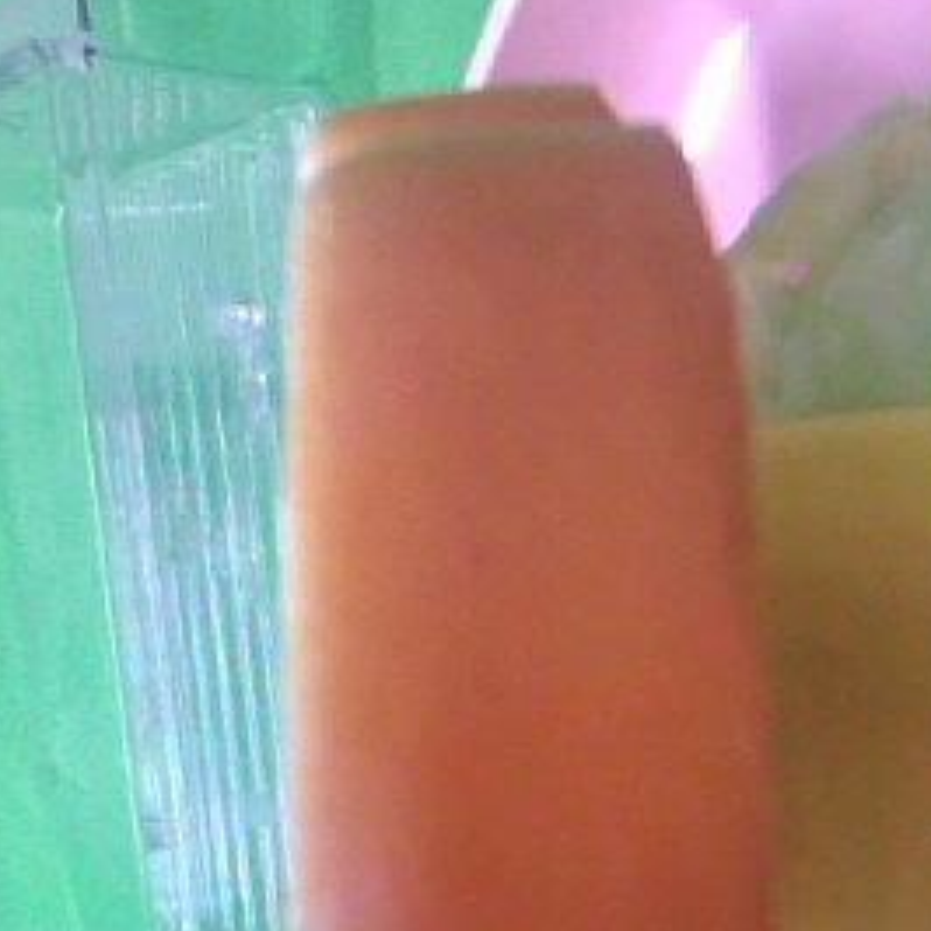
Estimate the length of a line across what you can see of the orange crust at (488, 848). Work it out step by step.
Physical size: about 2.0 cm
Edge pixels: (295, 851), (768, 845)
Size in pixels = sqrt((768 - 295)^2 + (851 - 845)^2) = 473 px
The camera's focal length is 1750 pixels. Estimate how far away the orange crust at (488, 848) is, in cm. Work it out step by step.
Depth = focal length * physical size / size in pixels = 1750 * 2.0 / 473 = 7.4 cm
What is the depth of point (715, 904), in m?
0.07
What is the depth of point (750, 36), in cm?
20.4
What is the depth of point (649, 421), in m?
0.07
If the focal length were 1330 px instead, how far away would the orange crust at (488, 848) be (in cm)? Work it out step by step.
Depth = focal length * physical size / size in pixels = 1330 * 2.0 / 473 = 5.6 cm
